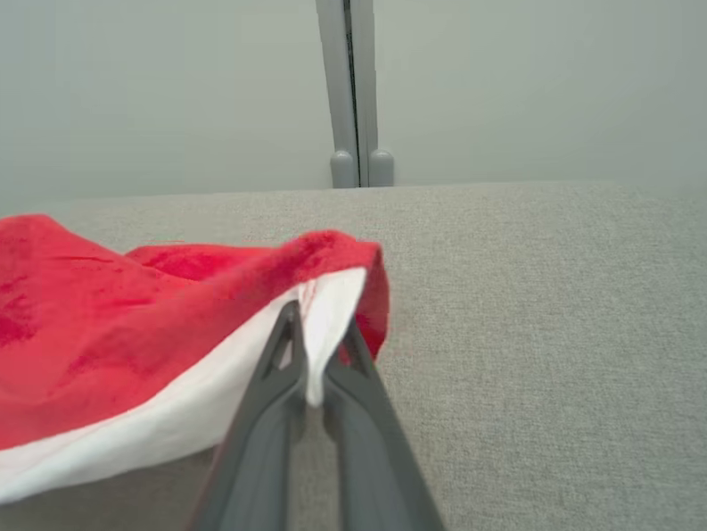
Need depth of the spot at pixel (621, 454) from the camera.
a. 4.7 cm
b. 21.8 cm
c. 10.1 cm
b.
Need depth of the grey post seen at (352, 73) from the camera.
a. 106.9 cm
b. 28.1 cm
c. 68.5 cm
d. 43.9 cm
c.
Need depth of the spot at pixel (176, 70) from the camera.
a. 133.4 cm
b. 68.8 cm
b.
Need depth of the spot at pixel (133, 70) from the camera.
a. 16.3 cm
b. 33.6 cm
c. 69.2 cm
c.
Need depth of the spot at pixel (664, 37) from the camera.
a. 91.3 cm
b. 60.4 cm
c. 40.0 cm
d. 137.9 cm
b.
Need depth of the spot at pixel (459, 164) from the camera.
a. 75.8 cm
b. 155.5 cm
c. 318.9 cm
a.
